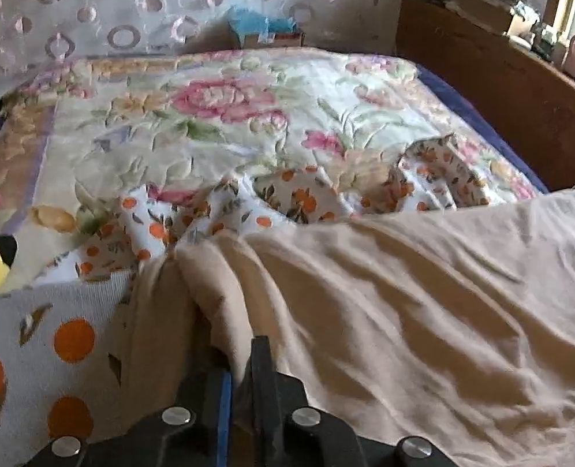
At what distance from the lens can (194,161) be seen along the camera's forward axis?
2.043 feet

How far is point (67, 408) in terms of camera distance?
4.11 inches

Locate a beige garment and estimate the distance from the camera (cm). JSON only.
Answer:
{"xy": [425, 306], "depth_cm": 15.5}

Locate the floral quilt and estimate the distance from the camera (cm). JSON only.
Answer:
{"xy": [194, 122], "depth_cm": 72.5}

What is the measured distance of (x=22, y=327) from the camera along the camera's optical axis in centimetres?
12.3

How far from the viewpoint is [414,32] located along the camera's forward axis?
1670 mm

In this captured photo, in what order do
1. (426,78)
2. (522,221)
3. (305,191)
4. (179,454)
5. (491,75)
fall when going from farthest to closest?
(491,75), (426,78), (305,191), (522,221), (179,454)

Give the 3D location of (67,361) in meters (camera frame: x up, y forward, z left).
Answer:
(-0.051, 0.117, 0.088)

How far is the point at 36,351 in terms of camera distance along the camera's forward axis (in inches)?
4.61

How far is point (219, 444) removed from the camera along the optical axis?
67mm

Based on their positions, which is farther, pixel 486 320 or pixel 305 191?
pixel 305 191

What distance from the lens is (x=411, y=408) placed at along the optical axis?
0.400ft

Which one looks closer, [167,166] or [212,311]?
[212,311]

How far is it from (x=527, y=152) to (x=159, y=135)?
4.581 ft

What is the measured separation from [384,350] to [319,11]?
1889 mm

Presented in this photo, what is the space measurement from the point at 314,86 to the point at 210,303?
915 millimetres

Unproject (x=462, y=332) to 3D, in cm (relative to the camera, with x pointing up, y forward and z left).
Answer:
(-4.5, 15.0, -8.4)

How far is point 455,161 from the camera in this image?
675 millimetres

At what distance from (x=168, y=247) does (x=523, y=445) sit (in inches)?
17.01
